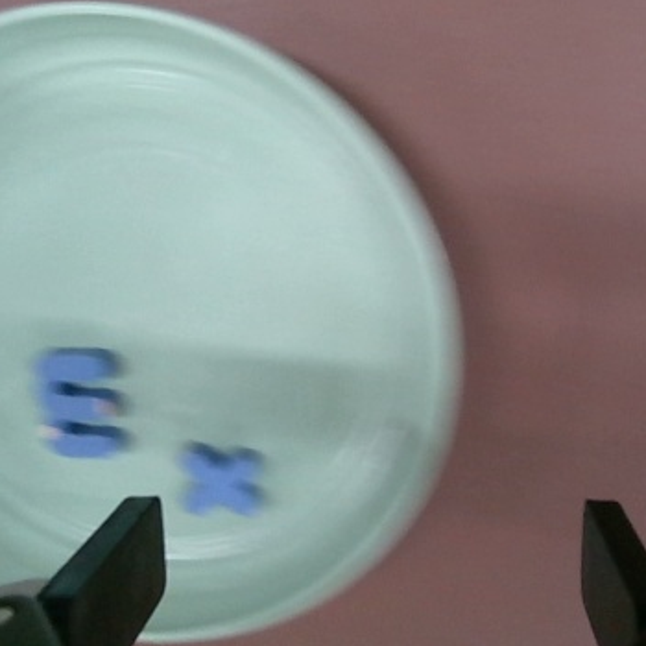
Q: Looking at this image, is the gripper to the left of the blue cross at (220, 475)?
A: no
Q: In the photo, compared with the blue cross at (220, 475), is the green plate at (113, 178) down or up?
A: up
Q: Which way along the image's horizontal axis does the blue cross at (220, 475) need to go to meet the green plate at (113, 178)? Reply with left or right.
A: left
